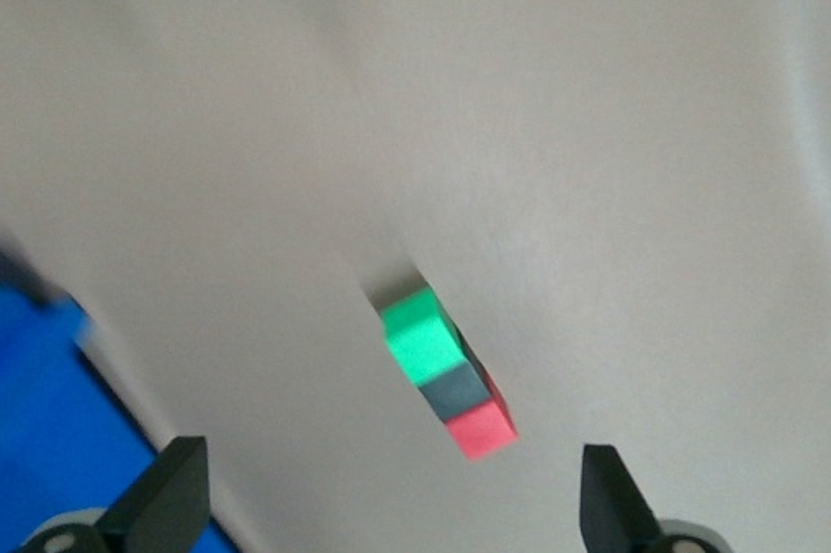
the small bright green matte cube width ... 3.7 cm
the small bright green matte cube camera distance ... 35.5 cm
